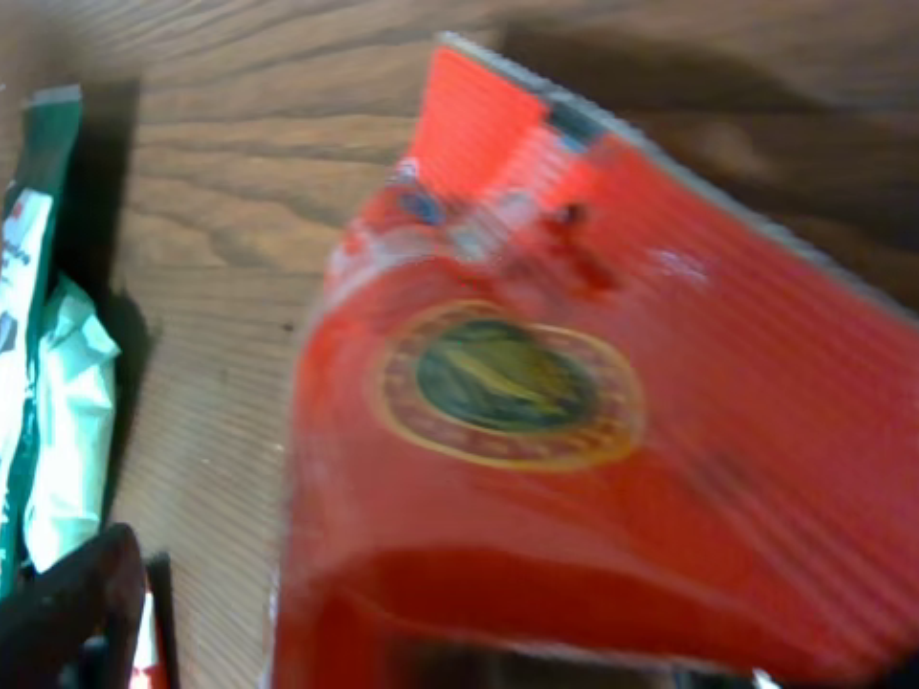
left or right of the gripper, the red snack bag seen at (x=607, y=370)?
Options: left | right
right
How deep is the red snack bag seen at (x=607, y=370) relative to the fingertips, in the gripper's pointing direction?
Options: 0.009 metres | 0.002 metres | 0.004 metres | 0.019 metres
0.019 metres
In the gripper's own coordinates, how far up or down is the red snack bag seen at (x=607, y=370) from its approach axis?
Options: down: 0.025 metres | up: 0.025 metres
up: 0.025 metres
